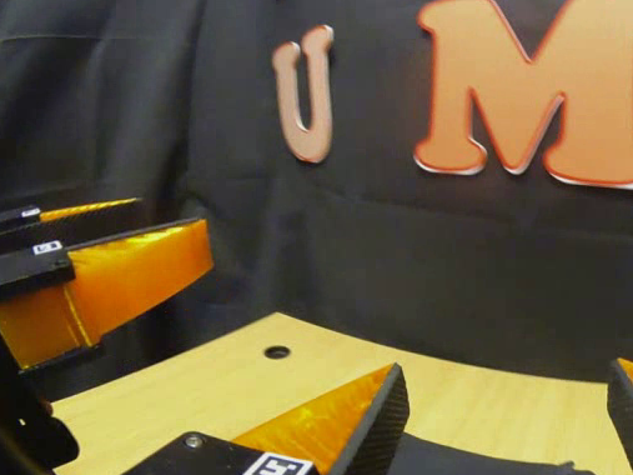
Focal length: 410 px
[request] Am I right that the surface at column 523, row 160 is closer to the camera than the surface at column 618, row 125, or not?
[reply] No
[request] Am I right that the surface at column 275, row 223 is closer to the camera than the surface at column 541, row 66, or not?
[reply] No
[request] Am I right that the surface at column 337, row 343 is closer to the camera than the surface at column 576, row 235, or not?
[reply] No
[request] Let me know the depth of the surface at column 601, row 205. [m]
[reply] 0.432m
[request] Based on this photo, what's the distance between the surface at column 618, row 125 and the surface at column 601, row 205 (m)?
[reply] 0.129m
